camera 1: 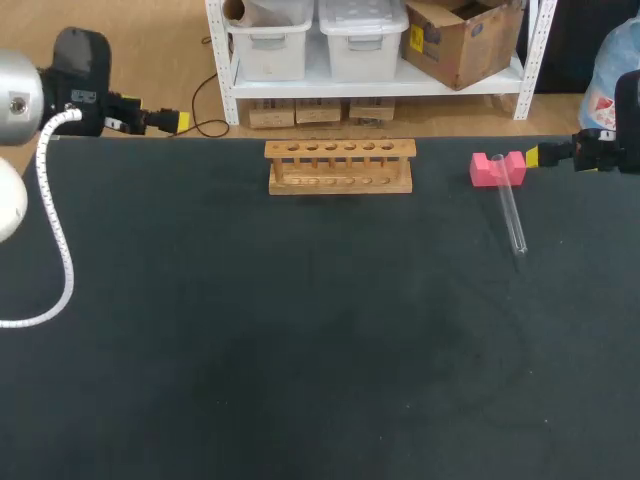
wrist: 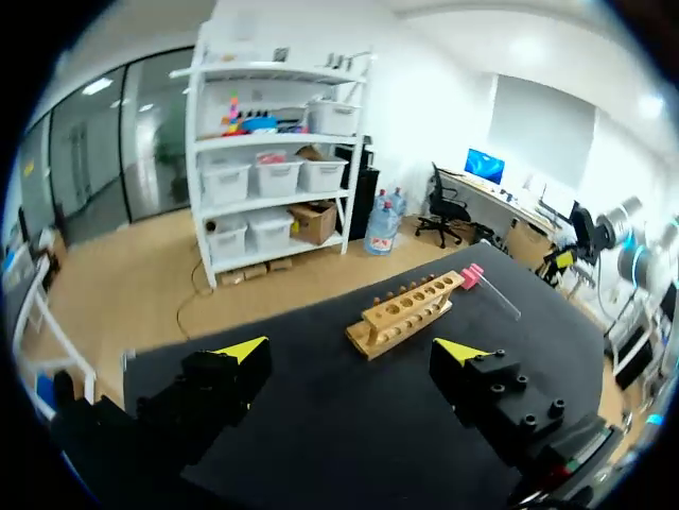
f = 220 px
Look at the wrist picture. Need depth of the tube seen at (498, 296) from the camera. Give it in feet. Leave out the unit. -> 1.7
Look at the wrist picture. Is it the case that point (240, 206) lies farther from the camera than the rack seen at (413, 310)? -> yes
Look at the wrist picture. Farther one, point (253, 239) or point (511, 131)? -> point (511, 131)
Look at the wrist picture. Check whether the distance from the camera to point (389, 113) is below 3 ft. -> no
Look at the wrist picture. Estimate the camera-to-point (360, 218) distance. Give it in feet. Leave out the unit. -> 6.8
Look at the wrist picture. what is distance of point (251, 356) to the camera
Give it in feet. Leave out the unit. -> 0.3
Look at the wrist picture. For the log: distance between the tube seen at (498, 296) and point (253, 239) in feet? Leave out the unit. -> 5.2
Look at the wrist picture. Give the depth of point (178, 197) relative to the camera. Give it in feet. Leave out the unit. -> 7.6
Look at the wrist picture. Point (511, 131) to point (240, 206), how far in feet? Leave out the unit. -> 10.1
